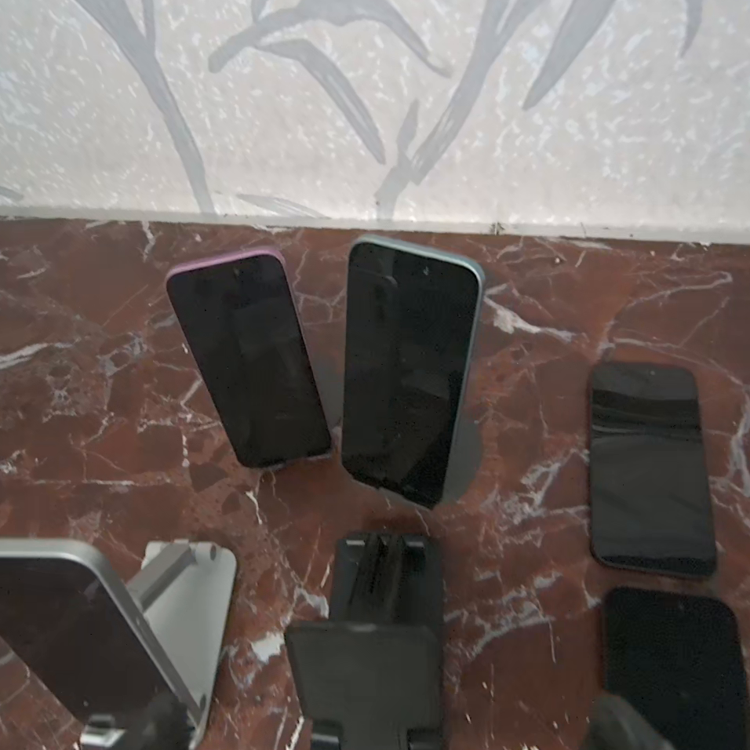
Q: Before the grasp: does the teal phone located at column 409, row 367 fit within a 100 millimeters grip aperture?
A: Yes
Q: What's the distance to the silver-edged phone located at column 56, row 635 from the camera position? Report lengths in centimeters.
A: 24.0 centimeters
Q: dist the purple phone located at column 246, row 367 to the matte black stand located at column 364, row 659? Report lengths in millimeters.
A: 186 millimeters
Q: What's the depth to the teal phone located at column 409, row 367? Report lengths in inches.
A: 11.2 inches
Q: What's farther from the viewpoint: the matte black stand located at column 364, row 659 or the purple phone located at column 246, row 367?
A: The purple phone
